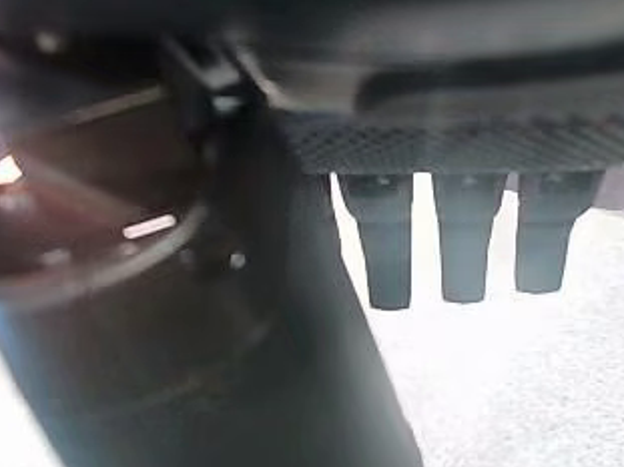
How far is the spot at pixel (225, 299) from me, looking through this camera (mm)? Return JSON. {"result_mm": 55}
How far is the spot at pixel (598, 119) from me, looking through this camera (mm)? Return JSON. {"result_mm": 60}
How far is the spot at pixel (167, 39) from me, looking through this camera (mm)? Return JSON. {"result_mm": 56}
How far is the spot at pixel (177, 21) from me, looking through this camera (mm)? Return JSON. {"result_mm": 55}
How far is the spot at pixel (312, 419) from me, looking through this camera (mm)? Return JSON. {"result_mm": 59}
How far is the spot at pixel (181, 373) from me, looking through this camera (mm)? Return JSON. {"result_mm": 55}
